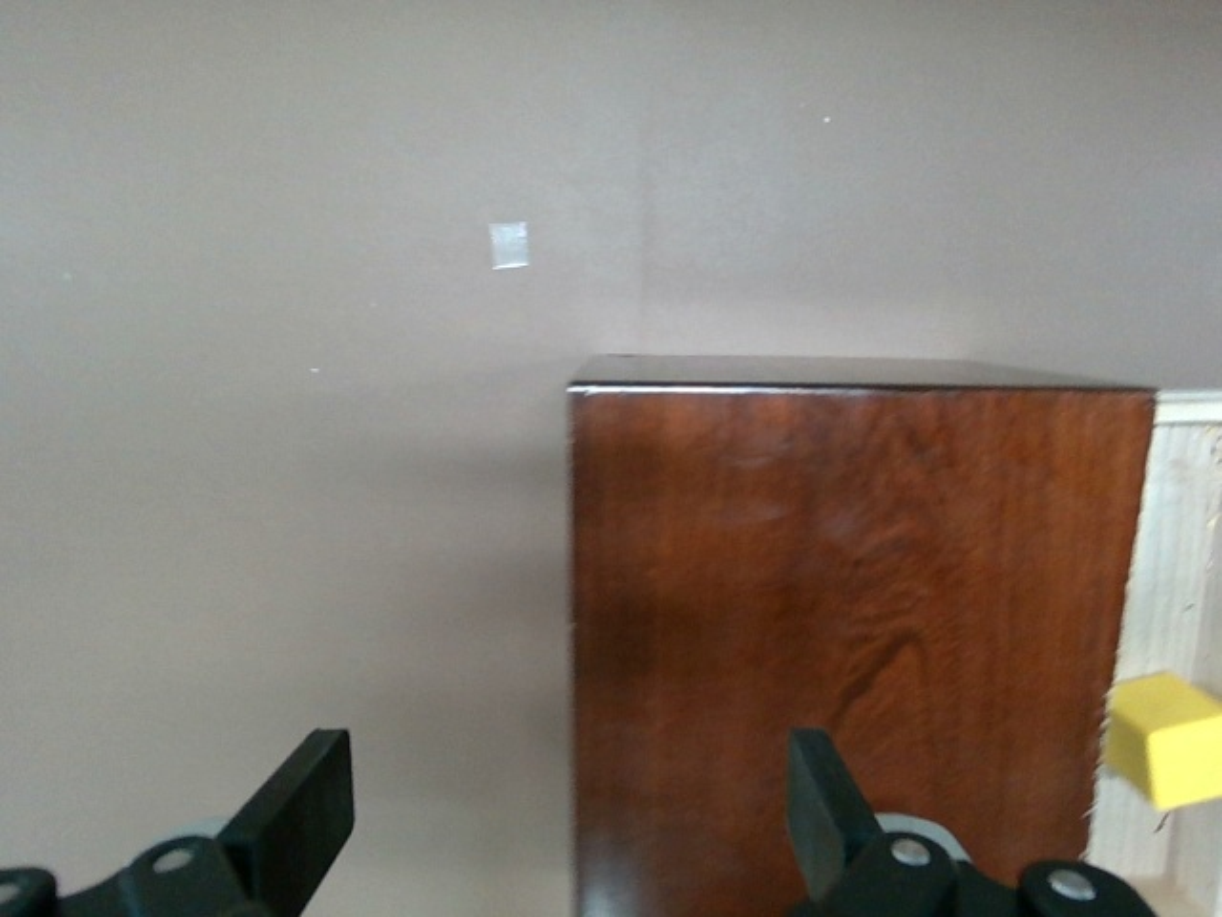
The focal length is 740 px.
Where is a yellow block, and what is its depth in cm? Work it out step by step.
Location: (1165, 730)
Opposite edges: (1162, 673), (1162, 809)
Size in the image = 809 - 673 = 136 px
Physical size ≈ 7.7 cm
Depth = focal length × physical size / size in the image = 740 × 7.7 / 136 = 41.9 cm
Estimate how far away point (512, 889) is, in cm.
61.3
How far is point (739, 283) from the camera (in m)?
0.510
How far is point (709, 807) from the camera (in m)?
0.358
